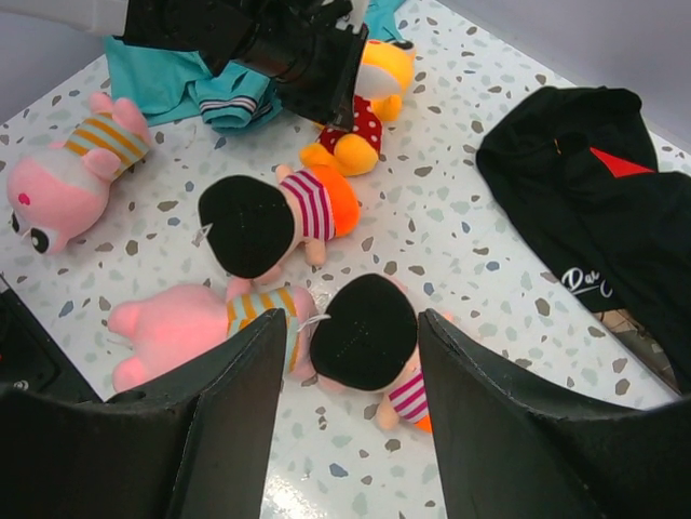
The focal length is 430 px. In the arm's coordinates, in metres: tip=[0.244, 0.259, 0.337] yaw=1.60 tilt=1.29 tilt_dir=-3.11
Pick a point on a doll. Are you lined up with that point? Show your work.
Doll: at (58, 186)
Where the gripper would land if lowered straight down: (361, 406)
Offset right in the picture ≈ -0.322 m
Offset up in the picture ≈ 0.214 m
Picture right, in the arm's axes = (cos(yaw), sin(yaw)) = (cos(1.60), sin(1.60)) = (-0.029, 1.000)
Picture up, in the arm's axes = (-sin(yaw), cos(yaw)) = (-1.000, -0.029)
Move = offset right × picture right + offset up × picture up = -0.322 × (-0.029, 1.000) + 0.214 × (-1.000, -0.029) = (-0.205, -0.328) m
Target = tip + move = (0.244, 0.259) + (-0.205, -0.328) = (0.039, -0.069) m
Length of the move = √((-0.205)² + (-0.328)²) = 0.387 m
Lined up (within 0.02 m)? 0.387 ≥ 0.02, so no
